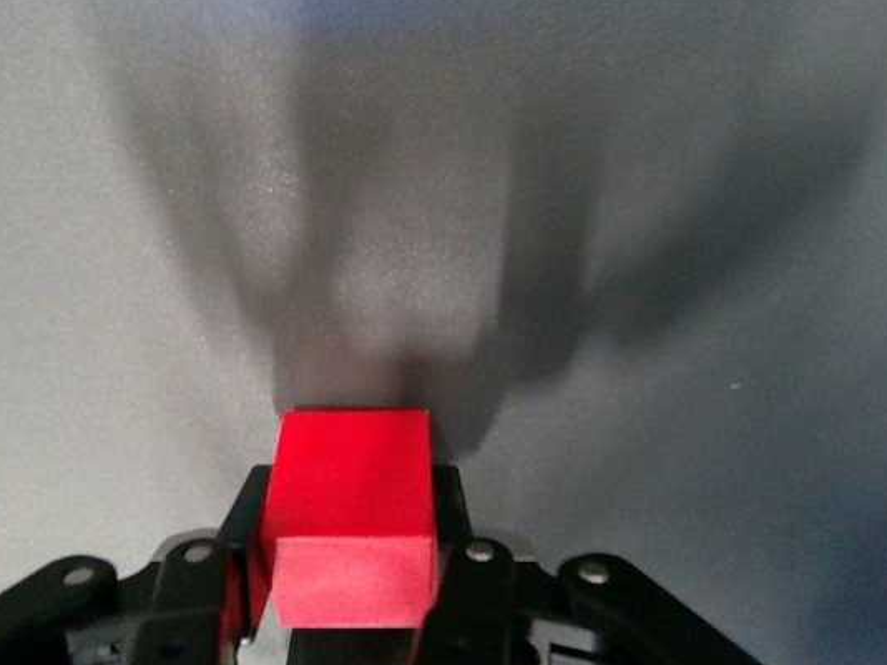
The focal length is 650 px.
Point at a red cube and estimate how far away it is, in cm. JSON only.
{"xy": [347, 527], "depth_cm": 12.8}
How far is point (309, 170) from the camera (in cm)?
12.5
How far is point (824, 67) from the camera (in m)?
0.111
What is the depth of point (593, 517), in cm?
18.0
